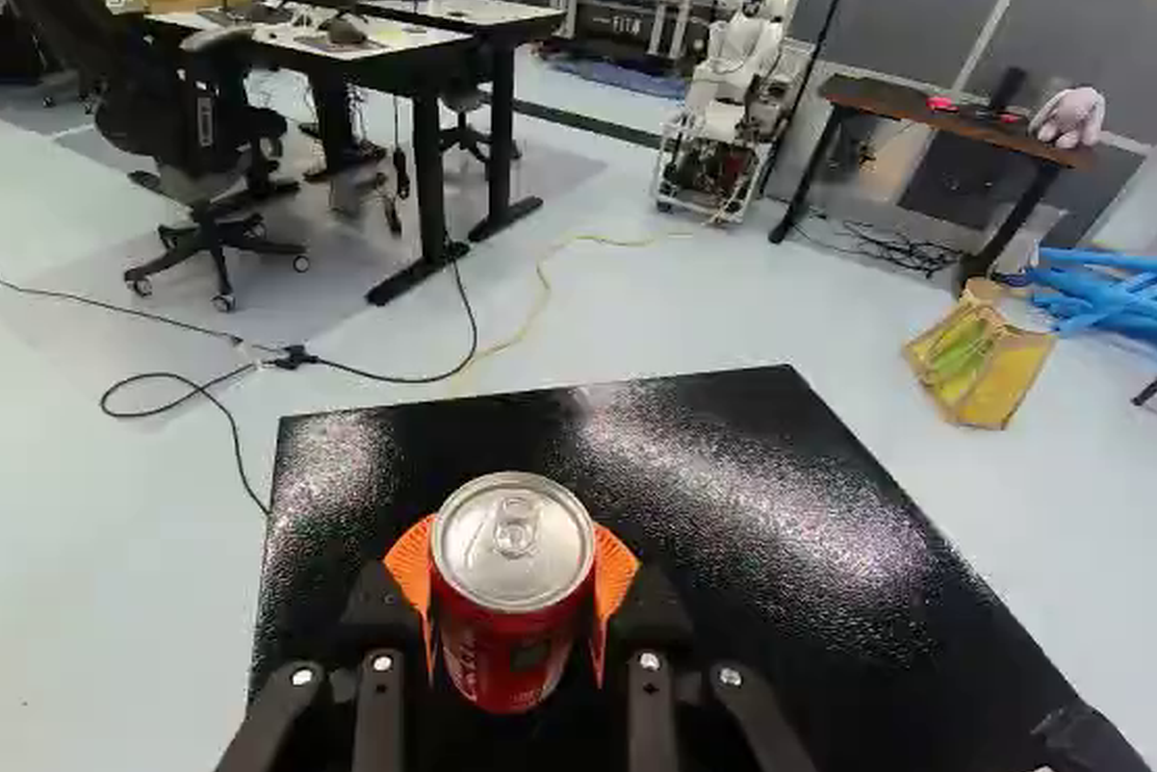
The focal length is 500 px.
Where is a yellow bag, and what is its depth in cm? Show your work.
Pixel: (976, 361)
Edge pixels: (940, 323), (1023, 396)
Size in pixels = √((1023 − 940)² + (396 − 323)²) = 111 px
Real size ≈ 38.2 cm
Depth = focal length × real size / size in pixels = 500 × 38.2 / 111 = 172.1 cm
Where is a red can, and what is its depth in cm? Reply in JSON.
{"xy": [515, 533], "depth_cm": 17.6}
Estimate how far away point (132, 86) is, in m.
1.377
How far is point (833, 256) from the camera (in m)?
2.497
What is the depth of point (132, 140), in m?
1.529
